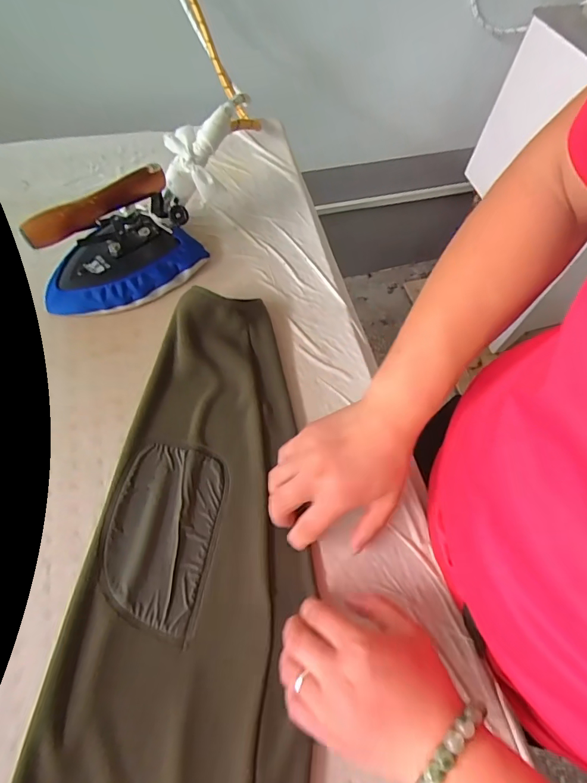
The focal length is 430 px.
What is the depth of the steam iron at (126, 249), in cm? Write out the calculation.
Edges: (46, 310), (199, 242)
True size across the line of sight ≈ 20.1 cm
Size in pixels = sqrt((199 - 46)^2 + (310 - 242)^2) = 167 px
Depth = focal length * true size / size in pixels = 430 * 20.1 / 167 = 51.8 cm
